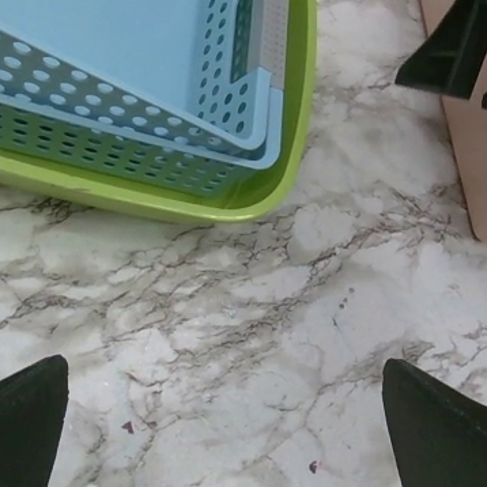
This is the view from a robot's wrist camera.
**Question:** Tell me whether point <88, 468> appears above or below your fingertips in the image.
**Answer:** Point <88, 468> appears below the fingertips in the image.

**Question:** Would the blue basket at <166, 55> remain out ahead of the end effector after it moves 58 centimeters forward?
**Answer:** no

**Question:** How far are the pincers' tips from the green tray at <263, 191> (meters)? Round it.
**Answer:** About 0.25 meters straight-line.

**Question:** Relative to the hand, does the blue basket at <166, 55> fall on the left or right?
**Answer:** Easy: left.

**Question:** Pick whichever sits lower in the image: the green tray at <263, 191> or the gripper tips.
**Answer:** The gripper tips are lower in the image.

